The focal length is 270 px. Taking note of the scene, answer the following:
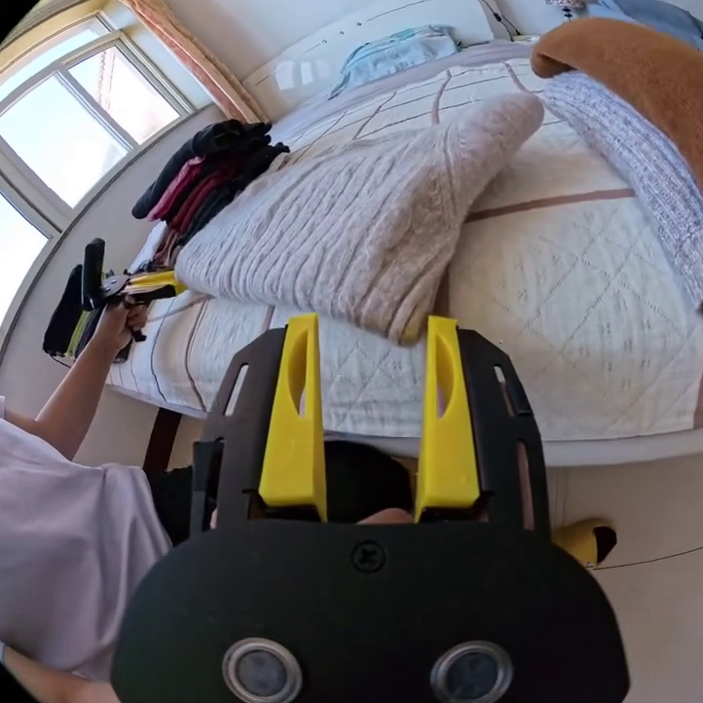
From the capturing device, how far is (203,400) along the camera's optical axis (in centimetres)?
40.3

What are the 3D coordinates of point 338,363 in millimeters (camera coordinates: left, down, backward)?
(12, 11, -240)

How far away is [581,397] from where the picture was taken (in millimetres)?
135

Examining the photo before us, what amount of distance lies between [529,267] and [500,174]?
5.27 inches

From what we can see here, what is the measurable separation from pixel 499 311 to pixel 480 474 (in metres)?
0.137

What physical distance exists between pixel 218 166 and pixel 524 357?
72.4 cm

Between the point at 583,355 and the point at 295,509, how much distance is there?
0.178 m

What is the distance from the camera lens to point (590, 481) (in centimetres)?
46.5

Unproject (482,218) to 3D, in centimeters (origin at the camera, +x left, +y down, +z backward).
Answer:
(-11.1, -11.5, -20.1)

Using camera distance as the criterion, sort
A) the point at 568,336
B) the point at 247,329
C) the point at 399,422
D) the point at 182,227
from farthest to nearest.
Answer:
1. the point at 182,227
2. the point at 247,329
3. the point at 399,422
4. the point at 568,336

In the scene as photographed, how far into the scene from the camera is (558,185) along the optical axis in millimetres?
172

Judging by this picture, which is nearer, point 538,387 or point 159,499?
point 538,387

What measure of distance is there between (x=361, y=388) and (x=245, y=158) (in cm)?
69.1

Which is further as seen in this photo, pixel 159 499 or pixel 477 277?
pixel 159 499

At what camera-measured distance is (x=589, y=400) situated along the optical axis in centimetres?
13.3

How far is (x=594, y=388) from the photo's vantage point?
0.130m

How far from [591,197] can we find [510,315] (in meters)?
0.140

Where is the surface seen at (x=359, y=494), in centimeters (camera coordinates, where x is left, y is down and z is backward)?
(-0.6, 13.9, -24.6)

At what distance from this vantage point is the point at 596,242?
13.6cm

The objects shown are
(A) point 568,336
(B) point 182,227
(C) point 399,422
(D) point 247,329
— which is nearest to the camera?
(A) point 568,336

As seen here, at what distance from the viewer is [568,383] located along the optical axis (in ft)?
0.456

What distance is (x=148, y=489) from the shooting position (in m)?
0.329
